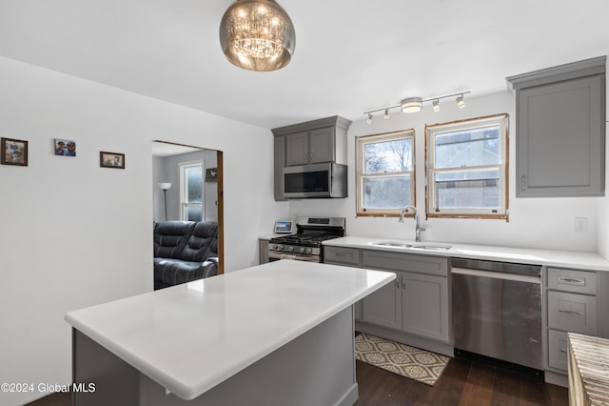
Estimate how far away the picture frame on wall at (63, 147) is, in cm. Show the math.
Edge pixels: (54, 147), (76, 147)
Actual size ≈ 16.6 cm
Size in pixels = 76 - 54 = 22 px
Focal length ≈ 300 px
Depth = focal length * actual size / size in pixels = 300 * 16.6 / 22 = 226.4 cm
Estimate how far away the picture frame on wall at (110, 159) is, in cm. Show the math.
Edge pixels: (99, 159), (125, 161)
Actual size ≈ 21.7 cm
Size in pixels = sqrt((125 - 99)^2 + (161 - 159)^2) = 26 px
Depth = focal length * actual size / size in pixels = 300 * 21.7 / 26 = 250.4 cm
